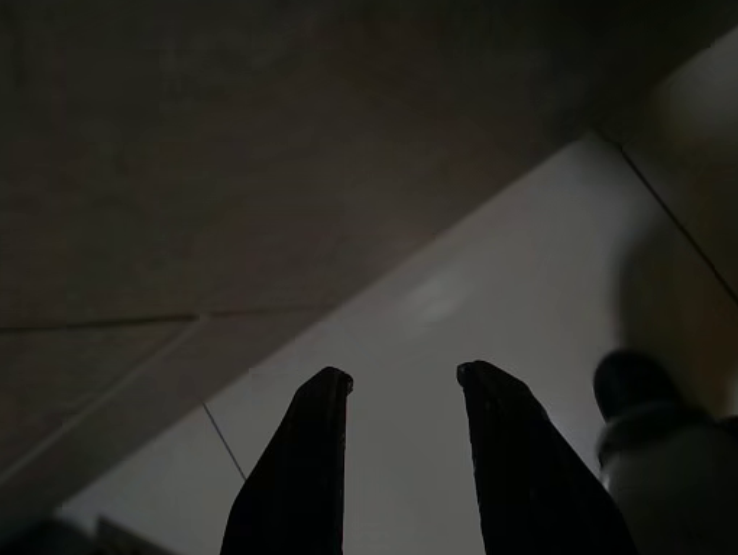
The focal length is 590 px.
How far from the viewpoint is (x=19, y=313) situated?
0.239m

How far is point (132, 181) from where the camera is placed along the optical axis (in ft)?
0.655

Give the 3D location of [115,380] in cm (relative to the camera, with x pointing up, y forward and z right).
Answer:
(-7.2, 40.2, -17.8)

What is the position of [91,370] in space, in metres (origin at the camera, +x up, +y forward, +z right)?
(-0.057, 0.354, -0.171)

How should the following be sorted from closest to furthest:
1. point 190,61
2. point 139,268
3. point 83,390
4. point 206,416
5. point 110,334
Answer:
1. point 190,61
2. point 139,268
3. point 110,334
4. point 83,390
5. point 206,416

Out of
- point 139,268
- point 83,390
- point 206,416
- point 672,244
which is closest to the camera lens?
point 139,268

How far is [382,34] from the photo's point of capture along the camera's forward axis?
202 millimetres

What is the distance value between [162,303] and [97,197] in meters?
0.134

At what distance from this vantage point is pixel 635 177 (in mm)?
606

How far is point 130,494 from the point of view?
818 millimetres

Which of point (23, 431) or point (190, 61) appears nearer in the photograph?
point (190, 61)

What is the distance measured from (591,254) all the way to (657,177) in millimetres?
98

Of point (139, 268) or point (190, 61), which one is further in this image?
point (139, 268)

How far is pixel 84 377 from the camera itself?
356mm

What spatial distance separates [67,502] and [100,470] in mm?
121

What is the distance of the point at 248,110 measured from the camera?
19.9 cm

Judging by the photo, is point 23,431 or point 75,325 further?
point 23,431

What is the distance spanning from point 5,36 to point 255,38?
6.6 cm

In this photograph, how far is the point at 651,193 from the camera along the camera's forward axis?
60.3 cm

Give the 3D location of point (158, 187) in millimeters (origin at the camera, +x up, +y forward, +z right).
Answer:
(32, 212, -76)

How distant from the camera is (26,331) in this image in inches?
10.08

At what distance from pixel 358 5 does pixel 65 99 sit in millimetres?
89

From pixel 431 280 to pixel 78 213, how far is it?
0.499 meters
